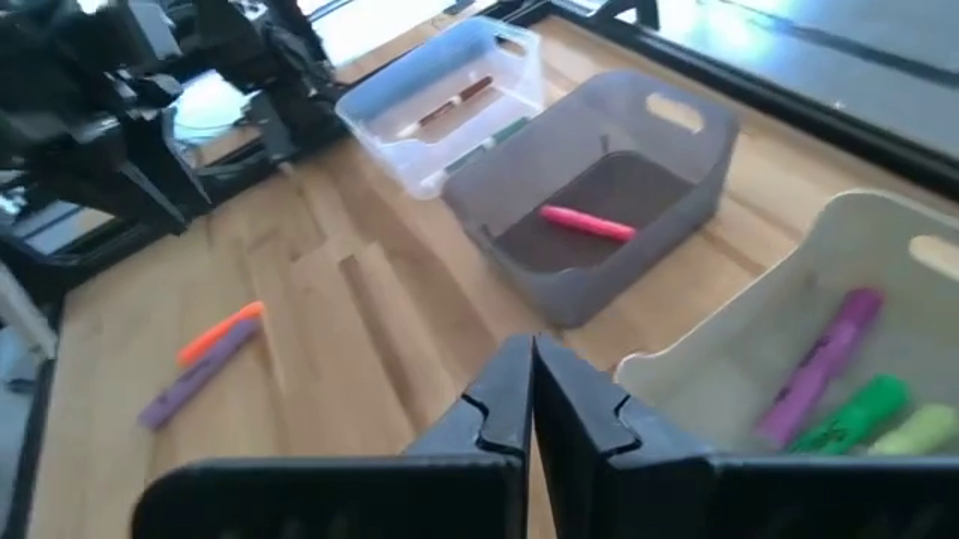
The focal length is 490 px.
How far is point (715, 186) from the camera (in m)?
0.359
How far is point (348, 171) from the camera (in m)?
0.580
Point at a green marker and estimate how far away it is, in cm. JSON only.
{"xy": [880, 397], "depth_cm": 26.5}
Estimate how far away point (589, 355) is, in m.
0.349
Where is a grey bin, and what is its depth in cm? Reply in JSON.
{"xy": [604, 157], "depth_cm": 46.4}
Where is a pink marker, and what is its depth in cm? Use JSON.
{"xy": [830, 354], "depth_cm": 28.5}
